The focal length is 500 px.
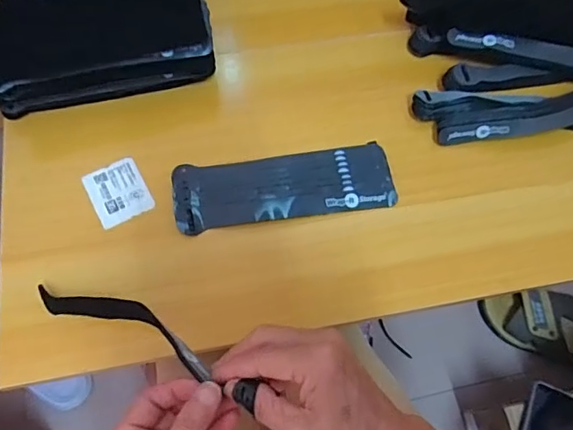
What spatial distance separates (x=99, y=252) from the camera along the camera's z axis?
0.427 m

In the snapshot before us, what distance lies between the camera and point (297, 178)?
0.466 m

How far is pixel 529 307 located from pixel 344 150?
1.993ft

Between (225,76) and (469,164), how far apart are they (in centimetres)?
27.1

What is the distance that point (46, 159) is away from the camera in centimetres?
46.7

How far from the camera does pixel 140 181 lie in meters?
0.459

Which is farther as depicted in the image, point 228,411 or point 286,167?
point 286,167

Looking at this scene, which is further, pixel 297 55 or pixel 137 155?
pixel 297 55

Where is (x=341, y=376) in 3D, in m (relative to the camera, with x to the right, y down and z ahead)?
(0.031, 0.092, 0.284)

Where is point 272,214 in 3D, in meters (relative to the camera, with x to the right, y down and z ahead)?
(-0.013, 0.000, 0.452)

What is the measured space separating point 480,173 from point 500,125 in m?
0.049

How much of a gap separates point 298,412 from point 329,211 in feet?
0.677

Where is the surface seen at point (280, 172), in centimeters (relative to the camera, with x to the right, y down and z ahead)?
(-0.5, -4.0, 46.8)

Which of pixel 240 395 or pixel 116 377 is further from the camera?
pixel 116 377

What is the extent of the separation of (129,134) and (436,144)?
0.303m

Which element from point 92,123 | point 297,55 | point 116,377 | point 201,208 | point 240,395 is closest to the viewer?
point 240,395

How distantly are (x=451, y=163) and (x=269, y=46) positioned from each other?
0.234 m

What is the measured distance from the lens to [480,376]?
0.897 m

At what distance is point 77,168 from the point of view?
46.6 centimetres

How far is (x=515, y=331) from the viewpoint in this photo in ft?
2.940

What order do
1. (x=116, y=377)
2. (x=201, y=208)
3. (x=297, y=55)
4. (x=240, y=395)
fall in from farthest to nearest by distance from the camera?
(x=116, y=377)
(x=297, y=55)
(x=201, y=208)
(x=240, y=395)

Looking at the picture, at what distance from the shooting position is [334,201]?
1.501 ft

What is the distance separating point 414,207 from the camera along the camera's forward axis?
480 mm
